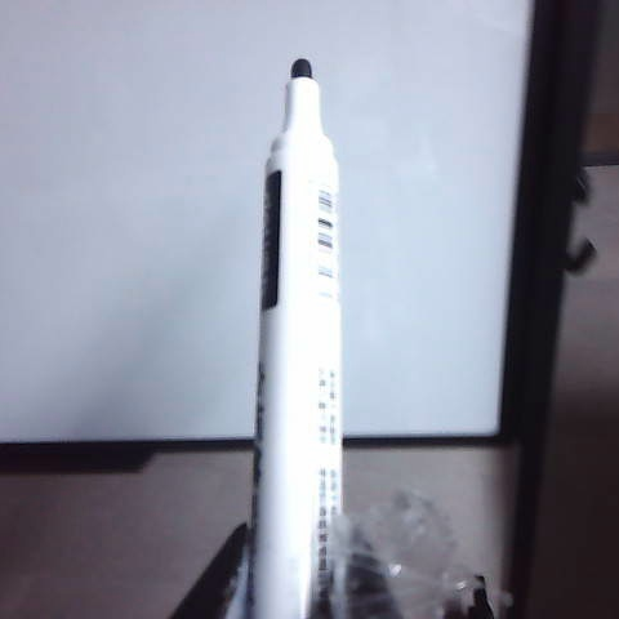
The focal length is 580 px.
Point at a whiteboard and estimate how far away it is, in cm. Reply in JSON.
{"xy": [110, 128], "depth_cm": 39.0}
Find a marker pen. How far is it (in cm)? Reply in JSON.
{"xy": [295, 502], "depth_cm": 8.9}
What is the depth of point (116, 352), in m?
0.486
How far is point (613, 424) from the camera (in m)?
1.454
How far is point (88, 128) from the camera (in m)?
0.391
